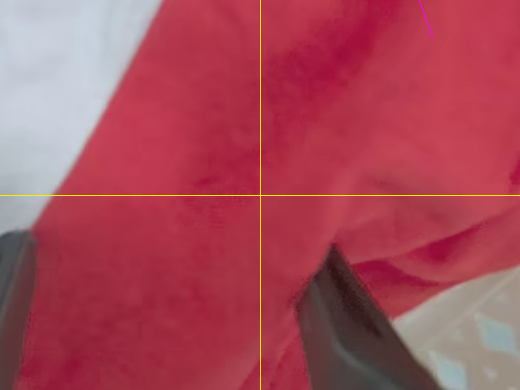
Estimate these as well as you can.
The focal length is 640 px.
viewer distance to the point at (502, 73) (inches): 3.8
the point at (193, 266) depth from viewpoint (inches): 4.0
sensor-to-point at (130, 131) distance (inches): 3.8
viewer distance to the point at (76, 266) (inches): 4.1
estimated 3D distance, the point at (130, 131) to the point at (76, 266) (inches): 1.0
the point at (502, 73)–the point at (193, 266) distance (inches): 2.0
